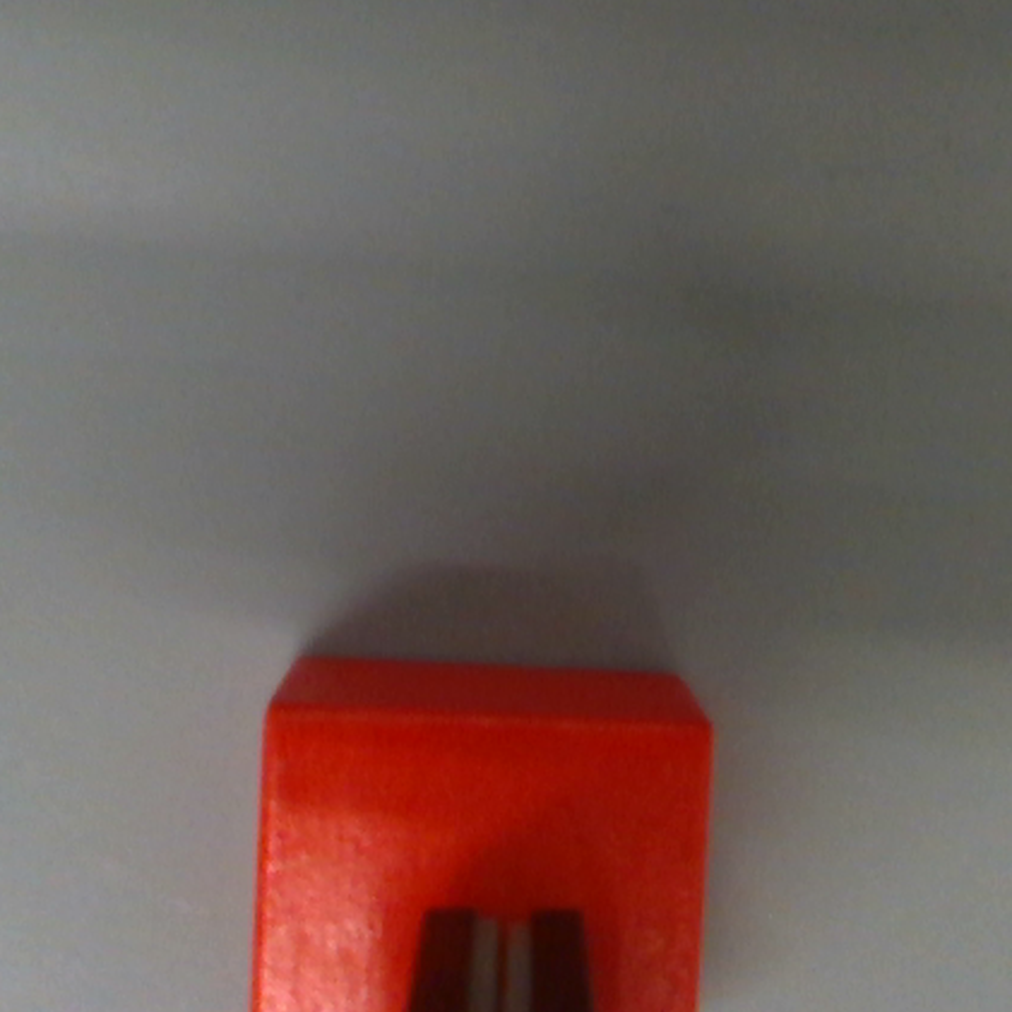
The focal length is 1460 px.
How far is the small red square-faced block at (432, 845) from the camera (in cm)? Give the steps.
Real size ≈ 4.4 cm
Opposite edges: (261, 838), (706, 858)
Size in the image = sqrt((706 - 261)^2 + (858 - 838)^2) = 445 px
Depth = focal length * real size / size in the image = 1460 * 4.4 / 445 = 14.4 cm
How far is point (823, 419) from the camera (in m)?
0.16
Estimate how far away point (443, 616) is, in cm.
16.1
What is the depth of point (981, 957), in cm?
16.6
